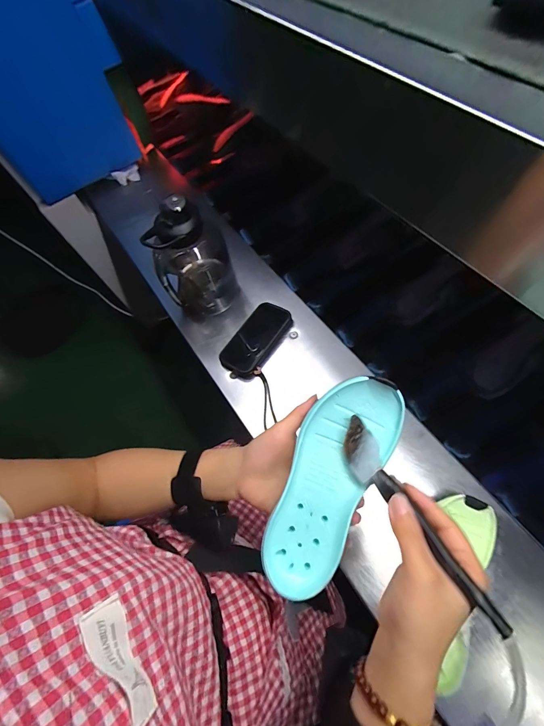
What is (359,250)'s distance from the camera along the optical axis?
0.719 metres

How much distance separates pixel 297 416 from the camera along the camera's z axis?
1.057 feet

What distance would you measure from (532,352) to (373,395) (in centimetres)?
44.7

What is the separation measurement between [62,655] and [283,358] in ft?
1.629

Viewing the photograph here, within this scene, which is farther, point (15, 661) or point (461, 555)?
point (461, 555)

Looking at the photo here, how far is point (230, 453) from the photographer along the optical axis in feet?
1.109

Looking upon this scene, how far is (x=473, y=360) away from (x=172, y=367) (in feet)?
4.688

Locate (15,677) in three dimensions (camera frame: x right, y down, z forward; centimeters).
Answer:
(-11.8, 14.5, 14.8)

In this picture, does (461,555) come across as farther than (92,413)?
No

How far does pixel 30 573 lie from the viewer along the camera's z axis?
0.607 ft

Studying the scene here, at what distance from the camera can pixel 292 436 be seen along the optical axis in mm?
321

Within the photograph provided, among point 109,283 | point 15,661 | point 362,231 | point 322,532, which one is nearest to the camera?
point 15,661

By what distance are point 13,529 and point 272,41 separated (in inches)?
49.73

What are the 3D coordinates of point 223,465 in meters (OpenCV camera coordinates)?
(-0.050, 0.107, 0.334)

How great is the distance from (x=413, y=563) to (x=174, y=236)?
0.513 metres

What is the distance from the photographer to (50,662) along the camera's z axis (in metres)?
0.164

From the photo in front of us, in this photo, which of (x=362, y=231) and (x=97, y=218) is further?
(x=97, y=218)

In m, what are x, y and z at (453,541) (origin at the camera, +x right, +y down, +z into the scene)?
(0.135, 0.133, 0.240)

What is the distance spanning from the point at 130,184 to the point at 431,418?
38.59 inches

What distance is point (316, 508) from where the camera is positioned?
0.991ft

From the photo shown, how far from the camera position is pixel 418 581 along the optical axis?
21.9 centimetres

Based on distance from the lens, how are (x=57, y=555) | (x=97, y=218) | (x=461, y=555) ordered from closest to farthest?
(x=57, y=555)
(x=461, y=555)
(x=97, y=218)

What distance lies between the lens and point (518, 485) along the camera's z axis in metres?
0.523
